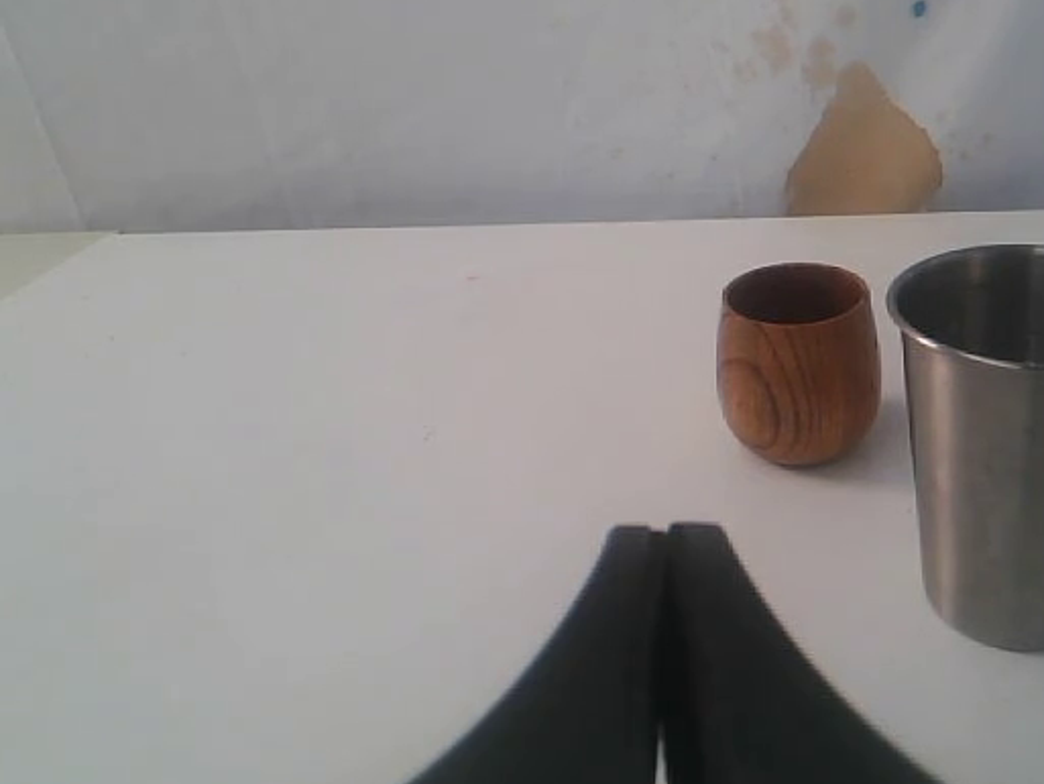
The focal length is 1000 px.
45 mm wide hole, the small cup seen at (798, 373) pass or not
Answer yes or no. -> No.
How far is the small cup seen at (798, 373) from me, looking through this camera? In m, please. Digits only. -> 0.404
